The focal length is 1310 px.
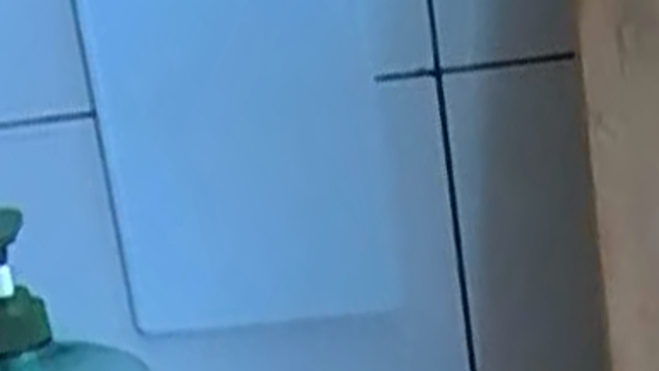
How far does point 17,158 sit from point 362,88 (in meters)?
0.192

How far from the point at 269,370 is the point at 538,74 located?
0.225 m

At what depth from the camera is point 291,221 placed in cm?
71.1

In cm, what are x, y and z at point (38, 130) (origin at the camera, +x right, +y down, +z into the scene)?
(-15.7, -2.9, 71.4)

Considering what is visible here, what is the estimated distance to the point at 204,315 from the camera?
723 millimetres

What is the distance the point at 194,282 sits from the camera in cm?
72.1

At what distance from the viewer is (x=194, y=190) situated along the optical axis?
0.712 metres

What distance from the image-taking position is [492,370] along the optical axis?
70.9 centimetres

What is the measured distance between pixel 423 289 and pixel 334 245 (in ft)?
0.179

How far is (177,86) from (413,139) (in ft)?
0.424

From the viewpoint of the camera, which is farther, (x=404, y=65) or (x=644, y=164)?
(x=404, y=65)

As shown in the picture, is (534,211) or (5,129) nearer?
(534,211)

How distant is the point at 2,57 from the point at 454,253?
264 mm

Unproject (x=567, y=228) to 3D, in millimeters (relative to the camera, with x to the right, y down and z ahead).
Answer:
(115, 21, 626)

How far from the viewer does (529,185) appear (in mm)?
647

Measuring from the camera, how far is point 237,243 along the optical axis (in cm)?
71.5

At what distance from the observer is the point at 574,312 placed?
2.076ft

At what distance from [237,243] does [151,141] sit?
72 mm

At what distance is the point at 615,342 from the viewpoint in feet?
1.969

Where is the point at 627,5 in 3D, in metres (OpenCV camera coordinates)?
(0.138, -0.083, 0.601)

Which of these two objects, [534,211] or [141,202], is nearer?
[534,211]
